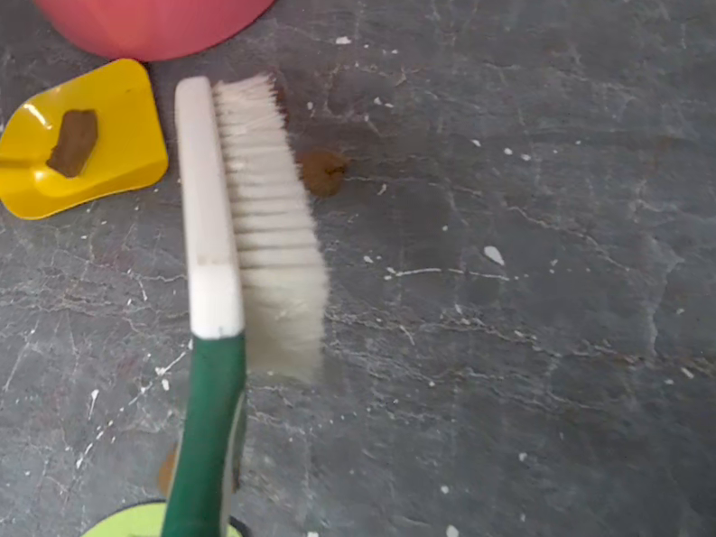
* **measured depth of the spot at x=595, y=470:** 26.0 centimeters
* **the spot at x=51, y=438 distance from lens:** 24.3 centimeters
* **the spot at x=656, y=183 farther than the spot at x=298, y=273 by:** 17.5 centimeters
